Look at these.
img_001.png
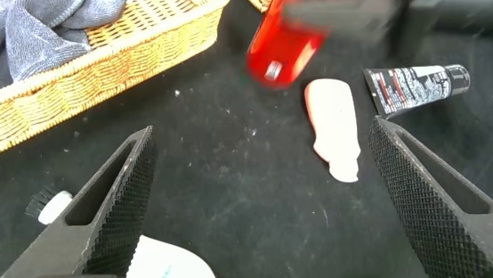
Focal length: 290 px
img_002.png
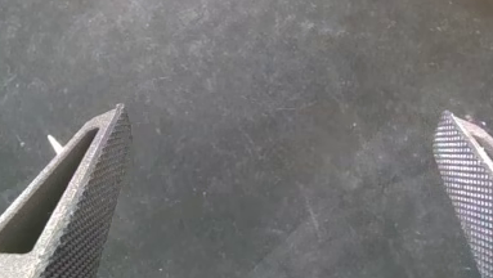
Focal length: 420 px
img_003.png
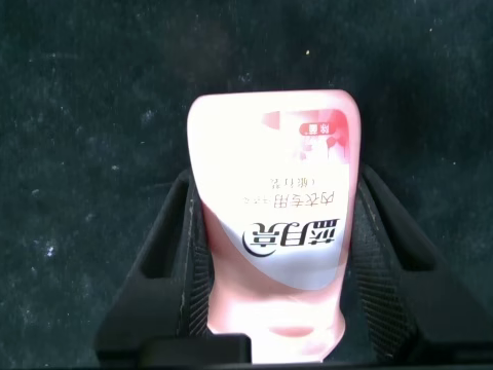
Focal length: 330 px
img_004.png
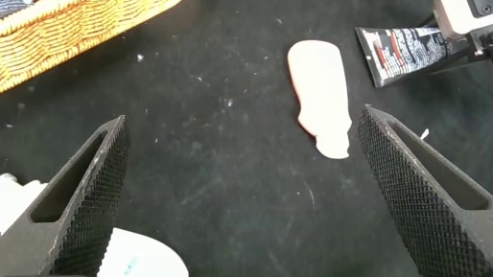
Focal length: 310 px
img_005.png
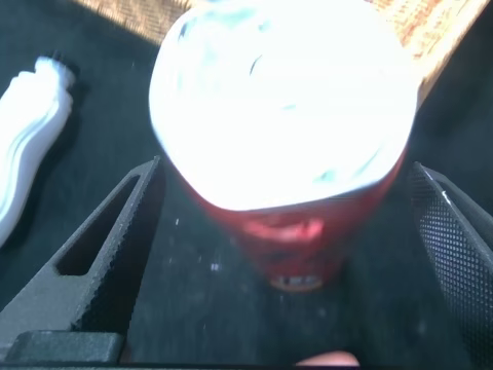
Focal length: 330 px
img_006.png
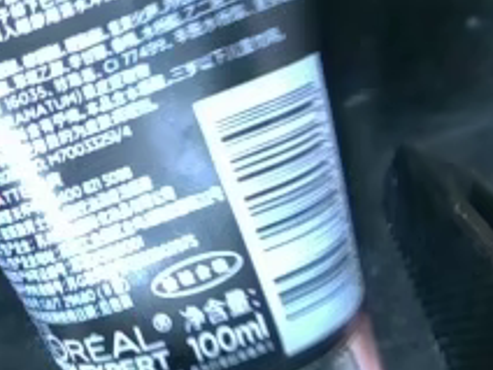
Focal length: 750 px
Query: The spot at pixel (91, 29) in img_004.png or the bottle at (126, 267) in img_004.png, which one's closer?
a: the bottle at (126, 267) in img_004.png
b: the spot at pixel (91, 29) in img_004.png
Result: a
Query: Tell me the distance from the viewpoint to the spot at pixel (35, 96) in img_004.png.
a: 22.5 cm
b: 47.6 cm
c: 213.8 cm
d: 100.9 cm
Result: a
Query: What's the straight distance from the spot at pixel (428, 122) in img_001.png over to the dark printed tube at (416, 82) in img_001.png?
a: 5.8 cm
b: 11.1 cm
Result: a
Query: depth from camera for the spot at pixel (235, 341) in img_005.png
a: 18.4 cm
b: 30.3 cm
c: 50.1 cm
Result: a
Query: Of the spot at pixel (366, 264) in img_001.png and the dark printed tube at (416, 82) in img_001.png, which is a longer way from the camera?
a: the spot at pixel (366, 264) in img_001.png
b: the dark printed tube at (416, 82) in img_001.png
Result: b
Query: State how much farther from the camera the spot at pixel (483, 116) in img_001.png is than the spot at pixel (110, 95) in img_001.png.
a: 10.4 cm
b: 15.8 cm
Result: b
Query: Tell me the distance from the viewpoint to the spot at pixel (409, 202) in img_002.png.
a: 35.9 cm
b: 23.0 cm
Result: b
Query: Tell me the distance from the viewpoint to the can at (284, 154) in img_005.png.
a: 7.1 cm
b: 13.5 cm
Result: a
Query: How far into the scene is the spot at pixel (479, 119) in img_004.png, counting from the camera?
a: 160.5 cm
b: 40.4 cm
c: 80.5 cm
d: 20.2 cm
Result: b
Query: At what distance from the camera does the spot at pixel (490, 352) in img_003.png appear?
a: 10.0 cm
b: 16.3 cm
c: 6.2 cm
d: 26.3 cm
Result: c
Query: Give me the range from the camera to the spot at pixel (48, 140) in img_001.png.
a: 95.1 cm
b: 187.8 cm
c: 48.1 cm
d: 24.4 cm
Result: d
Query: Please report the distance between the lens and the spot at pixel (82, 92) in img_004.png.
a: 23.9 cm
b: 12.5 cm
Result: a
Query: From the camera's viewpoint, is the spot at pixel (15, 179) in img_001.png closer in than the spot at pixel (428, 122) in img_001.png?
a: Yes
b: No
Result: a
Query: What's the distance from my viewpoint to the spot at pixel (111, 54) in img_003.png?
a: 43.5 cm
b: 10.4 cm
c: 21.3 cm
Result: b
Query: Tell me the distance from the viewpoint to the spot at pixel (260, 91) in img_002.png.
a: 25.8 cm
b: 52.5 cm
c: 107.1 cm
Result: a
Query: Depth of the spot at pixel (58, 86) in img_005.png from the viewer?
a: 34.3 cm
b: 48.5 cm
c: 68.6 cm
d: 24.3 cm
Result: d
